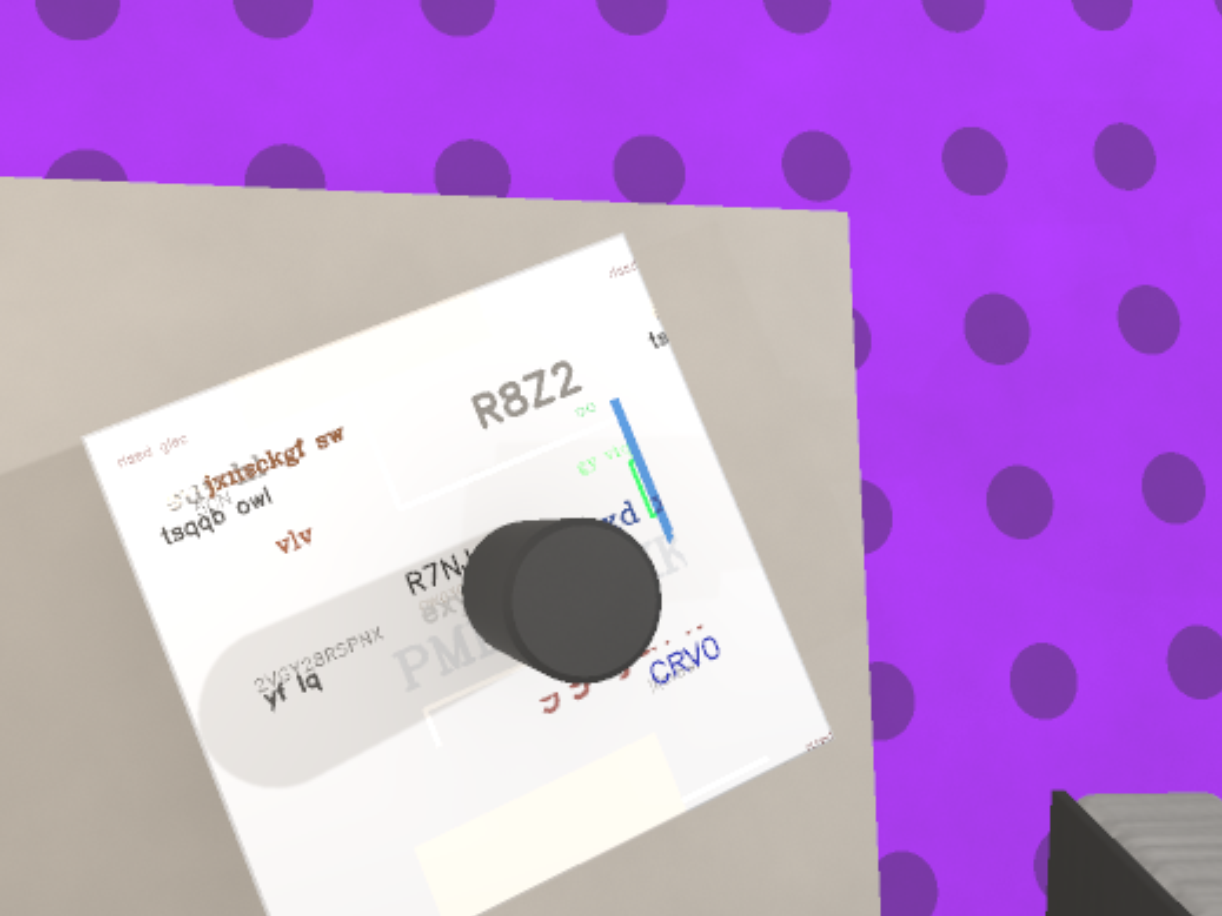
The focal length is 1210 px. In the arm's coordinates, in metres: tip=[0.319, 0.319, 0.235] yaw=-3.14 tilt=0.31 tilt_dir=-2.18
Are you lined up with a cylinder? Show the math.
Cylinder: at (563, 596)
Spot straight below the gripper: (370, 690)
Offset right in the image ≈ 0.030 m
Offset up in the image ≈ 0.021 m
Image right, in the arm's axes = (cos(yaw), sin(yaw)) = (cos(-3.14), sin(-3.14)) = (-1.000, -0.002)
Image up, in the arm's axes = (-sin(yaw), cos(yaw)) = (0.002, -1.000)
Move = offset right * image right + offset up * image up = 0.030 * (-1.000, -0.002) + 0.021 * (0.002, -1.000) = (-0.030, -0.021) m
New position = tip + move = (0.319, 0.319) + (-0.030, -0.021) = (0.289, 0.298) m
Distance to move = sqrt((-0.030)^2 + (-0.021)^2) = 0.037 m
Lined up (within 0.02 m)? 0.037 >= 0.02, so no
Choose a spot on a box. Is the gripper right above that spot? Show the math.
Box: at (366, 629)
Spot straight below the gripper: (370, 690)
Offset right in the image ≈ -0.001 m
Offset up in the image ≈ 0.012 m
Image right, in the arm's axes = (cos(yaw), sin(yaw)) = (cos(-3.14), sin(-3.14)) = (-1.000, -0.002)
Image up, in the arm's axes = (-sin(yaw), cos(yaw)) = (0.002, -1.000)
Move = offset right * image right + offset up * image up = -0.001 * (-1.000, -0.002) + 0.012 * (0.002, -1.000) = (0.001, -0.012) m
New position = tip + move = (0.319, 0.319) + (0.001, -0.012) = (0.320, 0.307) m
Distance to move = sqrt(0.001^2 + (-0.012)^2) = 0.012 m
Lined up (within 0.02 m)? 0.012 < 0.02, so yes
